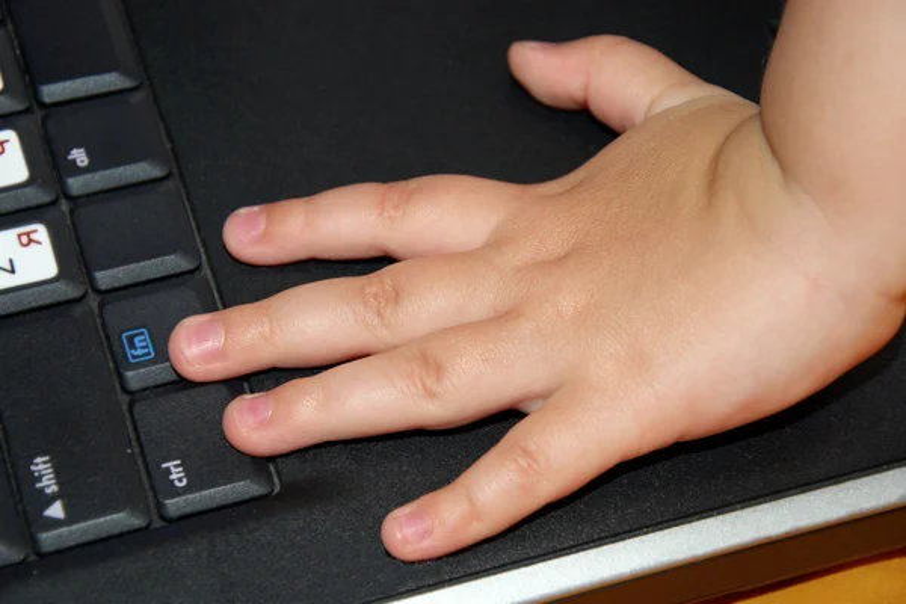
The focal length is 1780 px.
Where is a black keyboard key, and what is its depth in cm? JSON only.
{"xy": [195, 452], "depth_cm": 25.2}
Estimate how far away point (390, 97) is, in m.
0.284
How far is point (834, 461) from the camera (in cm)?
25.9
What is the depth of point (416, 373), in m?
0.263
